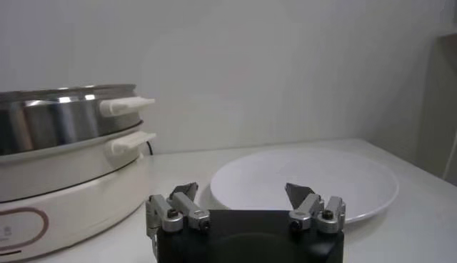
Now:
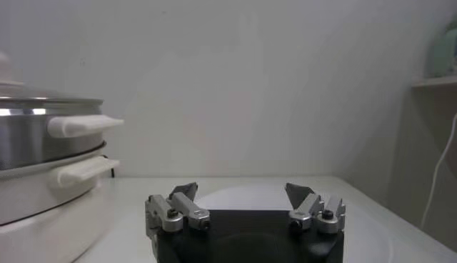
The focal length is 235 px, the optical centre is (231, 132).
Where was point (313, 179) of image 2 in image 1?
[338, 141]
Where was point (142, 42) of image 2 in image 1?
[161, 29]
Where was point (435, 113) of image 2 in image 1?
out of view
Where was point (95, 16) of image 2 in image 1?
[117, 10]
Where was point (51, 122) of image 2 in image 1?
[101, 104]
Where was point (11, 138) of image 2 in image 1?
[75, 118]
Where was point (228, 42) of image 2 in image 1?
[240, 17]
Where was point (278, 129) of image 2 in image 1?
[298, 97]
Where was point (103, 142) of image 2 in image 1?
[141, 120]
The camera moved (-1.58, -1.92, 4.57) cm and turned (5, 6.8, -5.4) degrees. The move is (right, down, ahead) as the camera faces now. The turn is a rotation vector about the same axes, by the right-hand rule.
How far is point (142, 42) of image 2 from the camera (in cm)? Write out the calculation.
In image 1: (161, 29)
Lens distortion: small
With the camera's turn undone = (161, 29) rotated by (-5, -6.8, 5.4) degrees = (142, 42)
Disparity in x = 142 − 142 = 0 px, too small to triangulate
Depth ≈ 63.4 cm
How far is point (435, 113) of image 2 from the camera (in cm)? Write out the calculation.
In image 1: out of view, so can't triangulate
Depth ≈ 70.5 cm
